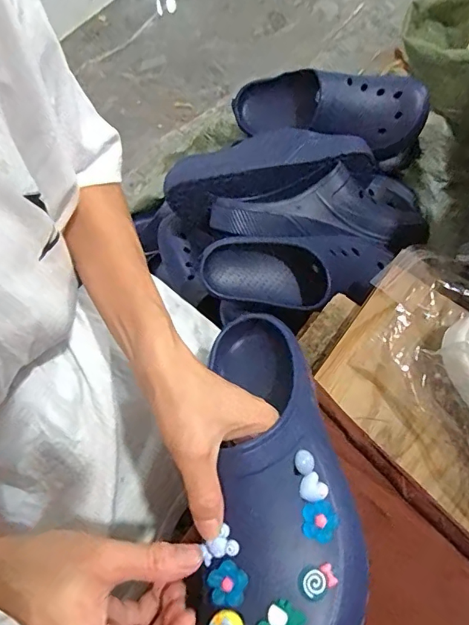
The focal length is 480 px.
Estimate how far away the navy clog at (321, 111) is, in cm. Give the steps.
Edges: (231, 107), (427, 119)
Actual span: about 29.4 cm
Span in pixels = sqrt((427 - 231)^2 + (119 - 107)^2) = 196 px
Distance = focal length * actual span / span in pixels = 480 * 29.4 / 196 = 72.0 cm
